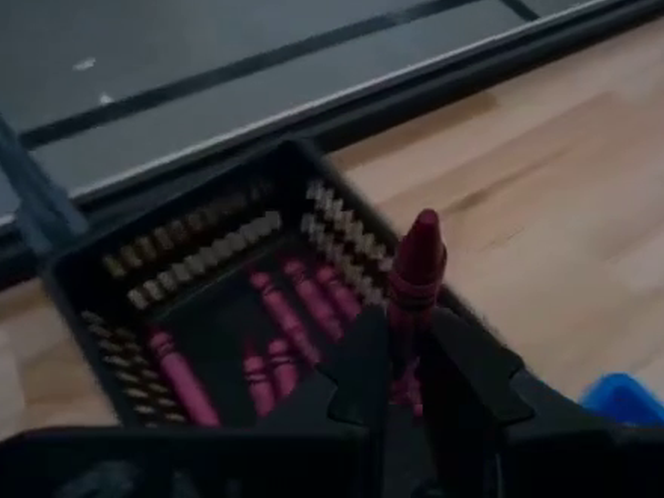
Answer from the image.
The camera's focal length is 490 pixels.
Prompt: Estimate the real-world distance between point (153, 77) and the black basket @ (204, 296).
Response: 48.9 inches

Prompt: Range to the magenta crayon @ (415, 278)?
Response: 3.6 inches

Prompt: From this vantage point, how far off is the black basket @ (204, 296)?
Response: 9.0 inches

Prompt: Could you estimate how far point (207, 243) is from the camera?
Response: 8.6 inches

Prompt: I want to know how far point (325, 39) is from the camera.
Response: 54.1 inches

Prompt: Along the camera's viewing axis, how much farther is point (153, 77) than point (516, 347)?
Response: 42.6 inches

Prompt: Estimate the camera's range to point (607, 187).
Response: 10.7 inches

